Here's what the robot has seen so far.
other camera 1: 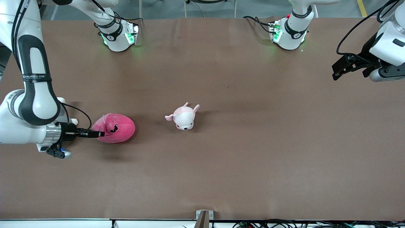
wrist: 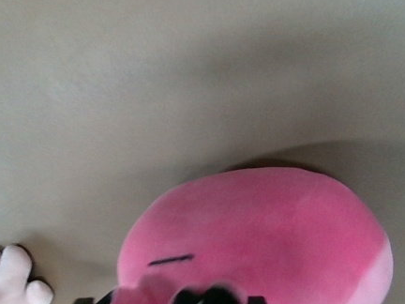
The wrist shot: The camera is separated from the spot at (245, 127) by 0.29 metres.
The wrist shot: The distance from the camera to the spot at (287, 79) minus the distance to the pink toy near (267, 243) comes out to 0.09 metres.
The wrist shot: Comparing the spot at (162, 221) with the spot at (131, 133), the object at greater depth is the spot at (131, 133).
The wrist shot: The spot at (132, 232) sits 0.24 metres from the camera.
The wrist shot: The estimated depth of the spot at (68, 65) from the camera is 0.34 metres.
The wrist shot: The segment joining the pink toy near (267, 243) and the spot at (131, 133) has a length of 0.19 metres.
